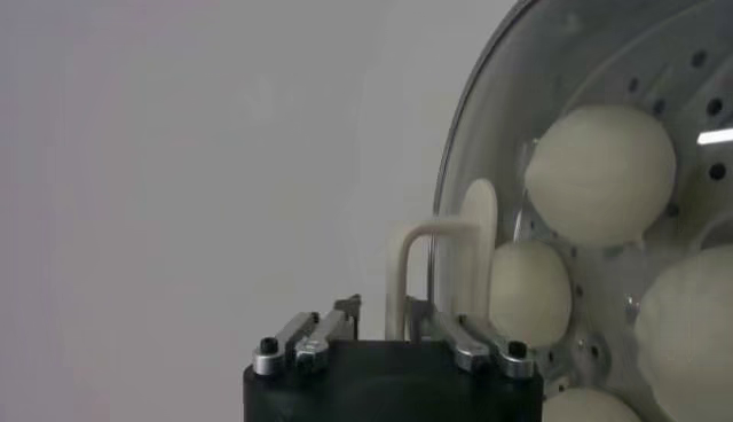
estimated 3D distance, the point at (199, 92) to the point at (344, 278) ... 30 cm
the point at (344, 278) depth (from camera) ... 49 cm
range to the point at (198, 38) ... 47 cm
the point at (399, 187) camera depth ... 49 cm
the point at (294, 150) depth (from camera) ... 48 cm
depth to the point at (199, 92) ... 47 cm
